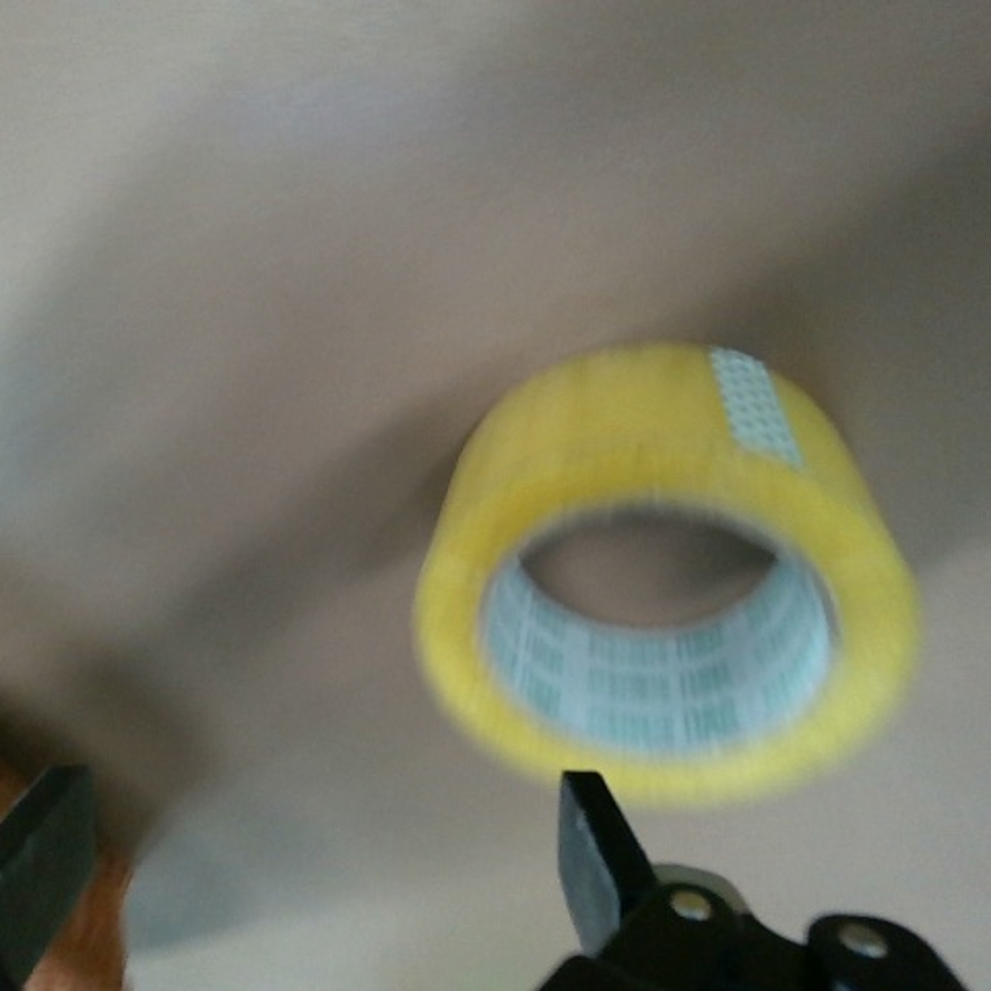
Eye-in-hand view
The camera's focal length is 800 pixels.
Are the gripper and the tape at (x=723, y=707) aligned to within 5 centimeters? Reply YES or NO. NO
Teleop check — nudging the hand 7.6 centimeters forward, would it still be short of the tape? Reply YES or NO. NO
